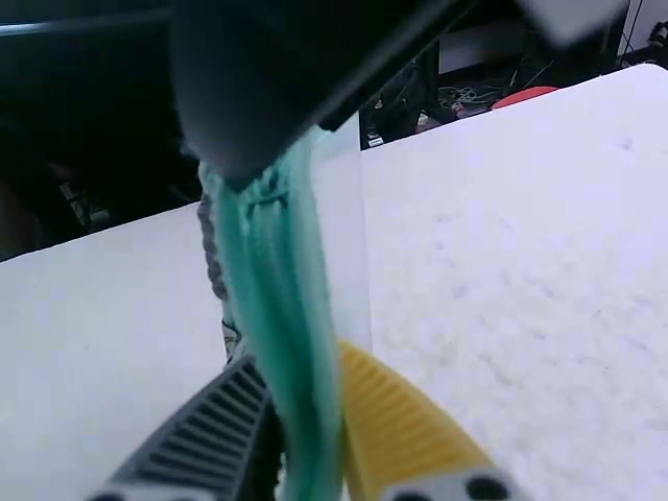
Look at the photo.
### For my depth test, please say which of the pouch near 282,314 and the spot at pixel 591,173 is the farther object.
the spot at pixel 591,173

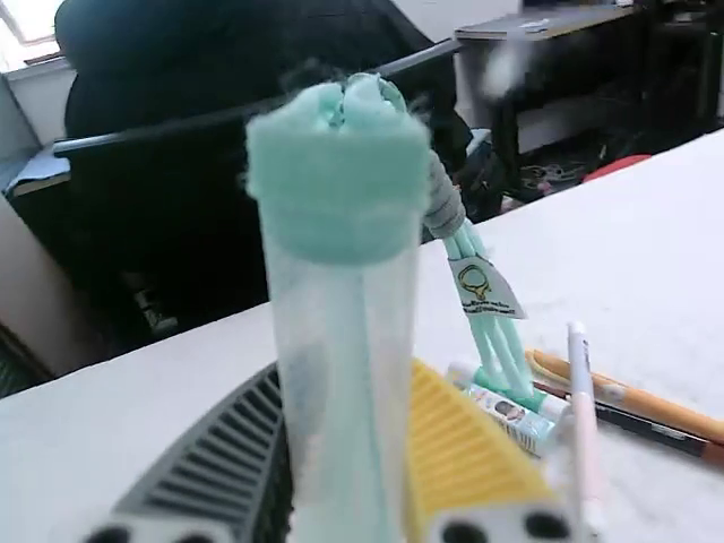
### For my depth test, please say which of the translucent pouch near 341,341 and the pencil near 611,396 is the farther object.
the pencil

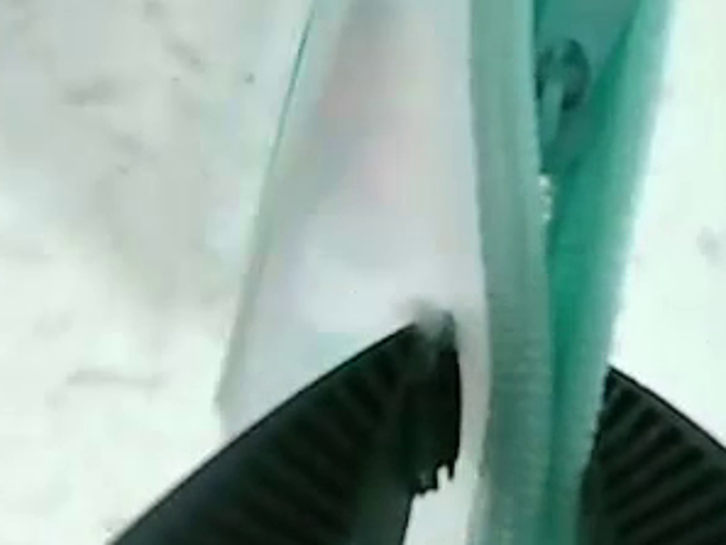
### For my depth test, please say which of the spot at pixel 194,162 and the spot at pixel 578,28 is the farther object.
the spot at pixel 194,162

